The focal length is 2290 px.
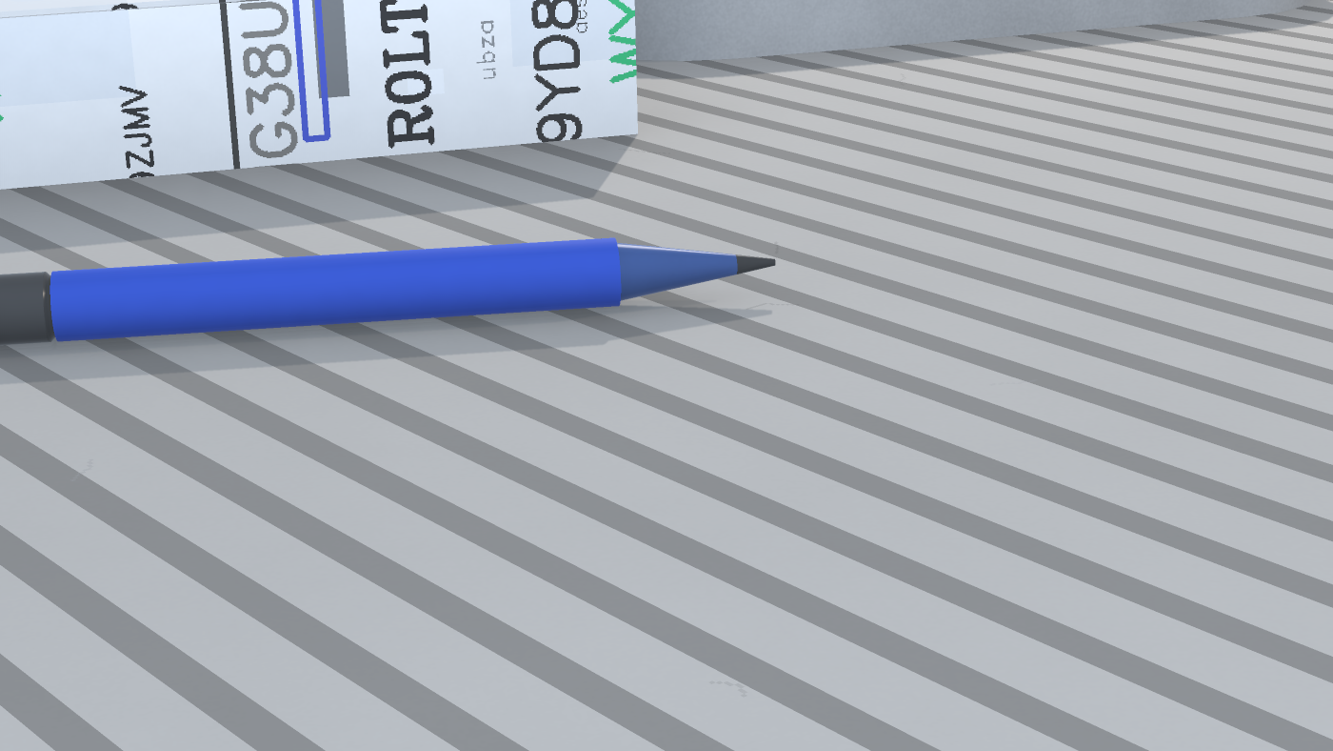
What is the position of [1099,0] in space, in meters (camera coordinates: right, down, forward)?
(0.099, -0.086, 0.525)

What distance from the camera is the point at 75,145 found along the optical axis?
1.348ft

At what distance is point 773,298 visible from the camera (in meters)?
0.341

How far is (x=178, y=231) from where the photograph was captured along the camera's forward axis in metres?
0.382

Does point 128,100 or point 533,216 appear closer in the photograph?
point 533,216

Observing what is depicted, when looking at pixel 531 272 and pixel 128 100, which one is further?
pixel 128 100

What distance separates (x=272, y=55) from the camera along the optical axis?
415 millimetres

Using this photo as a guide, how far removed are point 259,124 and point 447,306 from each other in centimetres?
10.4

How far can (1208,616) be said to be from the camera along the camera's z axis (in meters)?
0.237

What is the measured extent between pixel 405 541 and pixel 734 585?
0.039 m

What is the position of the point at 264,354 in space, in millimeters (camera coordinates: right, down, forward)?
(-57, -3, 321)

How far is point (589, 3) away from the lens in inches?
16.88

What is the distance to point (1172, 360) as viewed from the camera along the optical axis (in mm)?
311

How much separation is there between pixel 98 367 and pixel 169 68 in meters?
0.109

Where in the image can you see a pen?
[347,288]

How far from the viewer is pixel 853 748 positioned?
21.2 cm

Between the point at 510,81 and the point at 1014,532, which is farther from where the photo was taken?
the point at 510,81

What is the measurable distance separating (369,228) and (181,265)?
58 mm
